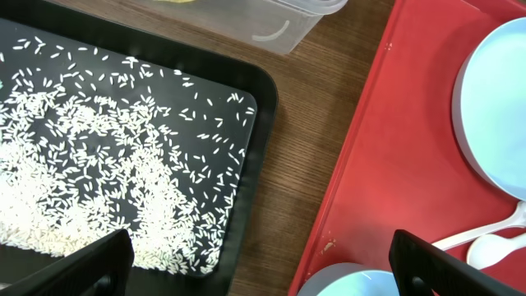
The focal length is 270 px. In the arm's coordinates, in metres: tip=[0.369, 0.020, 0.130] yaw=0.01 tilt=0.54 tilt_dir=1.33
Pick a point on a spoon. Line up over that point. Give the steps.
Spoon: pixel (491, 247)
Going straight down, the gripper lands at: (239, 198)
Error right in the picture ~ 0.249 m
Error up in the picture ~ -0.050 m
Picture right, in the arm's axes = (cos(yaw), sin(yaw)) = (cos(0.01), sin(0.01)) = (1.000, 0.010)
Picture up, in the arm's axes = (-sin(yaw), cos(yaw)) = (-0.010, 1.000)
Move = error right * picture right + error up * picture up = 0.249 * (1.000, 0.010) + (-0.050) * (-0.010, 1.000) = (0.249, -0.048) m
Goal = tip + move = (0.369, 0.020) + (0.249, -0.048) = (0.618, -0.028) m
Length of the move = sqrt(0.249**2 + (-0.048)**2) = 0.254 m
Lined up already (within 0.02 m)? 0.254 >= 0.02, so no
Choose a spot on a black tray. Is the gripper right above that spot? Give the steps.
Black tray: pixel (37, 13)
Going straight down, the gripper lands at: (239, 198)
Error right in the picture ~ -0.153 m
Error up in the picture ~ 0.140 m
Picture right, in the arm's axes = (cos(yaw), sin(yaw)) = (cos(0.01), sin(0.01)) = (1.000, 0.010)
Picture up, in the arm's axes = (-sin(yaw), cos(yaw)) = (-0.010, 1.000)
Move = error right * picture right + error up * picture up = -0.153 * (1.000, 0.010) + 0.140 * (-0.010, 1.000) = (-0.154, 0.138) m
Goal = tip + move = (0.369, 0.020) + (-0.154, 0.138) = (0.215, 0.158) m
Length of the move = sqrt((-0.154)**2 + 0.138**2) = 0.207 m
Lined up (within 0.02 m)? 0.207 >= 0.02, so no
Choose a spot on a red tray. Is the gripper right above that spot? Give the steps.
Red tray: pixel (406, 185)
Going straight down, the gripper lands at: (239, 198)
Error right in the picture ~ 0.162 m
Error up in the picture ~ 0.009 m
Picture right, in the arm's axes = (cos(yaw), sin(yaw)) = (cos(0.01), sin(0.01)) = (1.000, 0.010)
Picture up, in the arm's axes = (-sin(yaw), cos(yaw)) = (-0.010, 1.000)
Move = error right * picture right + error up * picture up = 0.162 * (1.000, 0.010) + 0.009 * (-0.010, 1.000) = (0.162, 0.011) m
Goal = tip + move = (0.369, 0.020) + (0.162, 0.011) = (0.531, 0.031) m
Length of the move = sqrt(0.162**2 + 0.011**2) = 0.162 m
Lined up (within 0.02 m)? 0.162 >= 0.02, so no
